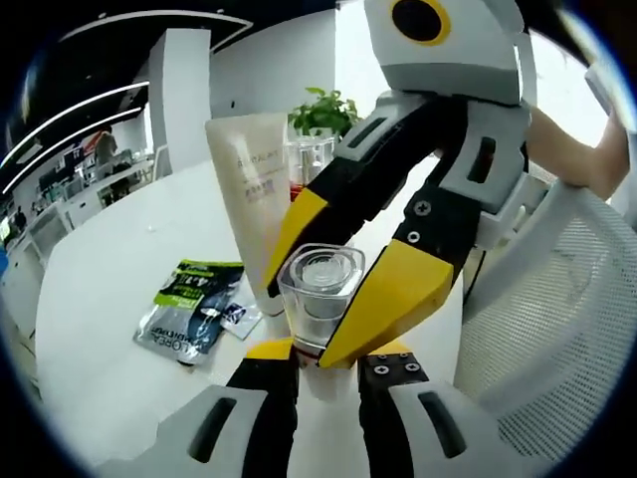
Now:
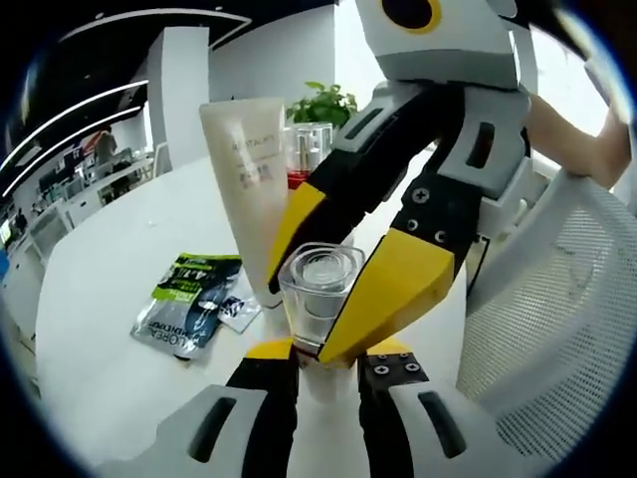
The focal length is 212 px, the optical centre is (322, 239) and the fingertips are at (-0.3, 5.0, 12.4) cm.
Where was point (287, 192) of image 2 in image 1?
[289, 205]
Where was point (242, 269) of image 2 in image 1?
[244, 276]
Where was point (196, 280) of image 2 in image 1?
[198, 286]
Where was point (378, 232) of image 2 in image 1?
[380, 242]
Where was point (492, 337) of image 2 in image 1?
[489, 340]
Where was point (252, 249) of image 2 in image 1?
[254, 259]
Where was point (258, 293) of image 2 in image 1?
[259, 299]
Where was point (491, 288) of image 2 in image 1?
[489, 292]
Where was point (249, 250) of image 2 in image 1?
[251, 260]
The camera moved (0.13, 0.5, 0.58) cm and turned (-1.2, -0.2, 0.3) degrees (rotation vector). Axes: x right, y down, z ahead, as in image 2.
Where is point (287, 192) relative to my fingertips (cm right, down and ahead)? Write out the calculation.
In image 1: (289, 205)
Lens distortion: small
Corrected for the turn = (289, 205) rotated by (1.2, 0.2, -0.3) degrees = (289, 201)
Parallax in y = 201 − 192 = 9 px, too small to triangulate
Estimated depth ≈ 14.6 cm
Right of the camera = (x − centre x) × depth / focal length = (287 − 322) × 14.6 / 212 = -2.4 cm
Down from the camera = (y − centre y) × depth / focal length = (192 − 239) × 14.6 / 212 = -3.2 cm
Offset = (right, down, depth) − fingertips = (-2.4, -3.2, 14.6) − (-0.3, 5.0, 12.4) = (-2.1, -8.2, 2.2) cm
Between the fingers? no
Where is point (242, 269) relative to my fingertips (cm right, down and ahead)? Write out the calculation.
In image 1: (244, 276)
Lens distortion: small
Corrected for the turn = (244, 276) rotated by (1.2, 0.2, -0.3) degrees = (245, 272)
Parallax in x = 245 − 242 = 3 px, too small to triangulate
Estimated depth ≈ 25.1 cm
Right of the camera ≈ -10.1 cm
Down from the camera ≈ 3.8 cm
Offset = (right, down, depth) − fingertips = (-10.1, 3.8, 25.1) − (-0.3, 5.0, 12.4) = (-9.8, -1.2, 12.7) cm
Between the fingers? no
